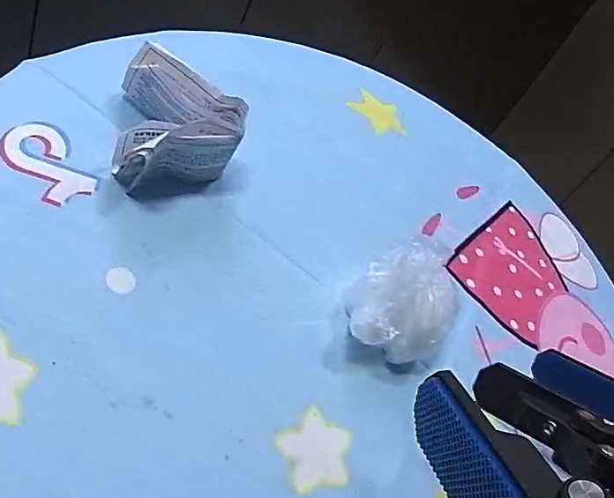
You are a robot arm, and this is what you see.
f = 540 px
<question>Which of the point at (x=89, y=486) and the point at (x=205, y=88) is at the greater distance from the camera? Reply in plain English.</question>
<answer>Between the point at (x=89, y=486) and the point at (x=205, y=88), the object deeper in the scene is the point at (x=205, y=88).</answer>
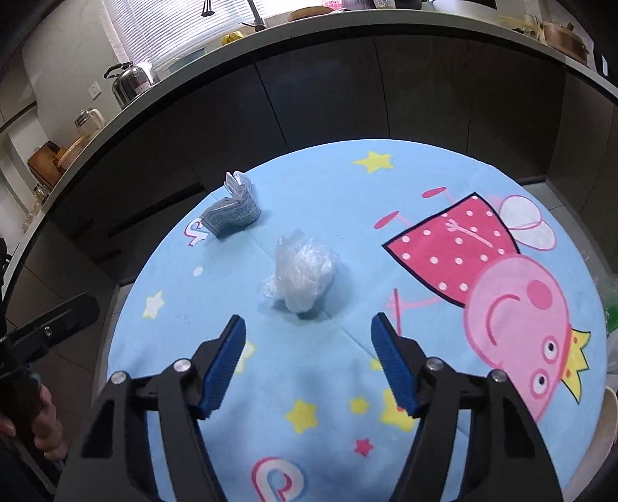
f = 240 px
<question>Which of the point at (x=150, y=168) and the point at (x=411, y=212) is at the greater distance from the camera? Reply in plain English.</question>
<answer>Between the point at (x=150, y=168) and the point at (x=411, y=212), the object deeper in the scene is the point at (x=150, y=168).</answer>
